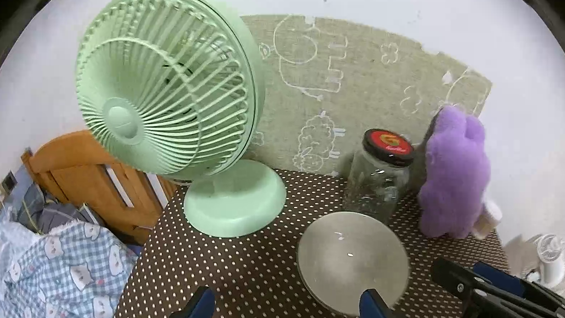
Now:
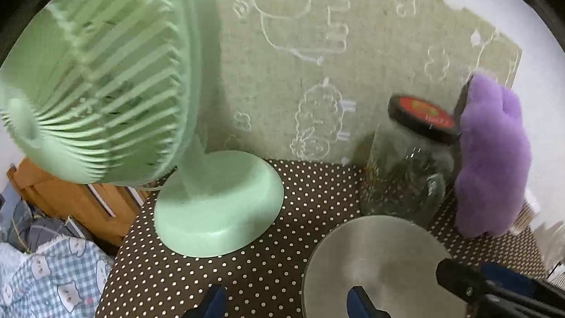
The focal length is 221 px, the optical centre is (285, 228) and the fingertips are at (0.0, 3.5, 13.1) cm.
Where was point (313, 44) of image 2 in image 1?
[316, 85]
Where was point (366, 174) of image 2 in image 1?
[348, 184]
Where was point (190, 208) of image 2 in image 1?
[216, 200]
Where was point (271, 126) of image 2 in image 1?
[279, 143]
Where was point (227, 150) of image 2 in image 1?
[244, 159]
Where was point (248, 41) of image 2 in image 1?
[268, 78]
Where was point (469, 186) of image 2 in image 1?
[430, 197]
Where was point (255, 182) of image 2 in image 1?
[266, 185]
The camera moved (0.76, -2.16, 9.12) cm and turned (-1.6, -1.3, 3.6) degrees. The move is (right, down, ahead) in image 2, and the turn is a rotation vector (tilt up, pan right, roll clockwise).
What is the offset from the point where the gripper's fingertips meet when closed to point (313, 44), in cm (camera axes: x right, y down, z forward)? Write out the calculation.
Same point in image 1: (316, 85)
Lens distortion: too large to triangulate
Depth by eye ≈ 18.1 cm
Right of the camera ≈ 3.1 cm
Down from the camera ≈ -20.4 cm
Offset = (right, down, depth) - fingertips = (3.1, -20.4, 18.1) - (0.0, 3.5, 13.1) = (3.1, -23.9, 5.0) cm
Between the fingers? no
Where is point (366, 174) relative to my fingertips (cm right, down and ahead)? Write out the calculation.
Same point in image 1: (348, 184)
Lens distortion: too large to triangulate
Depth by eye ≈ 22.1 cm
Right of the camera ≈ 8.7 cm
Down from the camera ≈ -5.8 cm
Offset = (right, down, depth) - fingertips = (8.7, -5.8, 22.1) - (0.0, 3.5, 13.1) = (8.7, -9.3, 9.0) cm
Between the fingers? no
